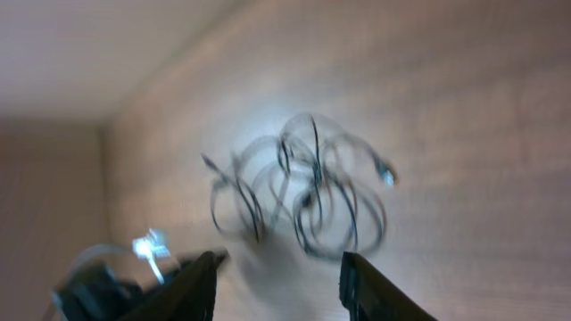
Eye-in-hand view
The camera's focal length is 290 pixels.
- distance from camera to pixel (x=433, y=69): 35 cm
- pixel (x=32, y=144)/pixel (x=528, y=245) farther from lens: pixel (x=32, y=144)
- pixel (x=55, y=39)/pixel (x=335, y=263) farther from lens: pixel (x=55, y=39)
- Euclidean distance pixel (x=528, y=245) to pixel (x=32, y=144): 118 cm
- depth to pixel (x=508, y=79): 31 cm
